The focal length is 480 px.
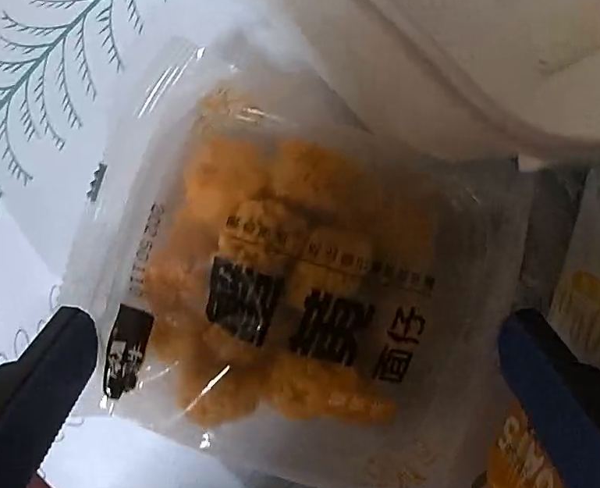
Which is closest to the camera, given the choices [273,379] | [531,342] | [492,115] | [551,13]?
[492,115]

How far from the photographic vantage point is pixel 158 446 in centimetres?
14.8

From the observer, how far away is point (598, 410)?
0.072m

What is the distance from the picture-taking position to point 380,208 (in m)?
0.119

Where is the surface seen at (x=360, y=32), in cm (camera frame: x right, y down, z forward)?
(0.9, -3.2, 6.8)

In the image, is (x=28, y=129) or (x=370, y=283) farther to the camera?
(x=28, y=129)

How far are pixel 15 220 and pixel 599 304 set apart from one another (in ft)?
0.589

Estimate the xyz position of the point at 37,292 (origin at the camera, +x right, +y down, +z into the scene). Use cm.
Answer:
(-8.9, 1.9, 14.7)

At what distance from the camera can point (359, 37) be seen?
7.2 centimetres

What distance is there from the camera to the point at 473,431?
0.146m

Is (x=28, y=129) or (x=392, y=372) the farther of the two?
(x=28, y=129)

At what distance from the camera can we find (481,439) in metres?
0.146

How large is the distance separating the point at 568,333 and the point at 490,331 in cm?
2.5

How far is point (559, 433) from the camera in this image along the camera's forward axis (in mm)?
80

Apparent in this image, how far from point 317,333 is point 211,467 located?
0.232ft

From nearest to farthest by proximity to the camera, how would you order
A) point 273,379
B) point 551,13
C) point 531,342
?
point 531,342 → point 273,379 → point 551,13

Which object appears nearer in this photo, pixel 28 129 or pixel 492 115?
pixel 492 115

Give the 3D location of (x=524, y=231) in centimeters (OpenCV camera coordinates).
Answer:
(6.9, -0.2, 13.8)

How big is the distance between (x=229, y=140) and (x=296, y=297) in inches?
1.63

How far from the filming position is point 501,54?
0.139 m

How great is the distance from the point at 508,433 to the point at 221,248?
10.3 cm

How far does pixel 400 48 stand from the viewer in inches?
2.35

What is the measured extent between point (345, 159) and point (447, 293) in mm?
46
